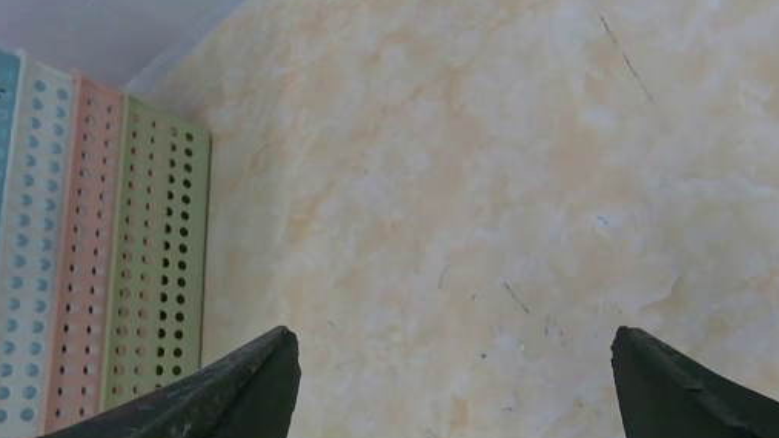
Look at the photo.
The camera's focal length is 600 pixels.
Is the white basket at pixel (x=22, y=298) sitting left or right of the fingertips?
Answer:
Left.
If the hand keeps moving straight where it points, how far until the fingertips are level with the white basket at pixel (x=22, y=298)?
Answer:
16.0 centimeters.
